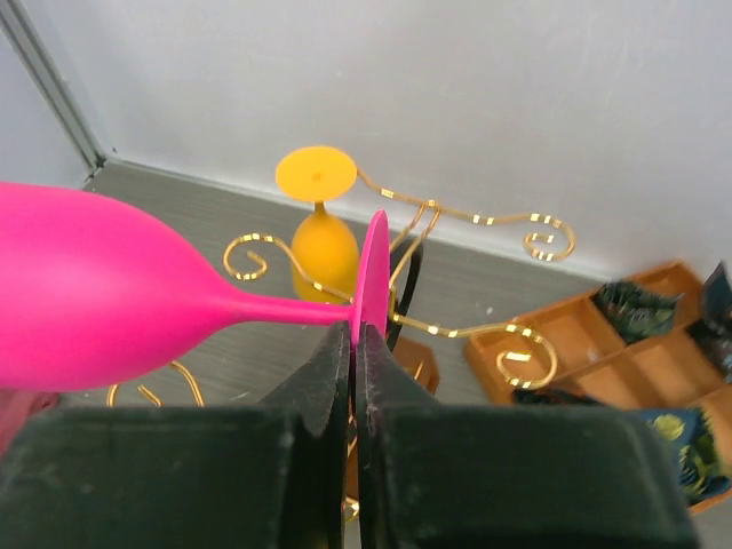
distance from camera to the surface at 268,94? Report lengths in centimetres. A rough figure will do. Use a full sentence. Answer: The surface at 268,94 sits 63 centimetres from the camera.
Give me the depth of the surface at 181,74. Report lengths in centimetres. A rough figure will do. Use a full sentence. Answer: Relative to the camera, the surface at 181,74 sits at a depth of 65 centimetres.
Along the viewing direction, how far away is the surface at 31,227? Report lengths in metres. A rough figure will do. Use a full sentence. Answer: Along the camera's viewing axis, the surface at 31,227 is 0.14 metres out.
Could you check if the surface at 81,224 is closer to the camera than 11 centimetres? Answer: no
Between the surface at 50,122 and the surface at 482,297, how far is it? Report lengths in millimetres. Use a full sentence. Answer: From the surface at 482,297 to the surface at 50,122 it is 757 millimetres.
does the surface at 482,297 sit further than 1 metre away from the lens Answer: no
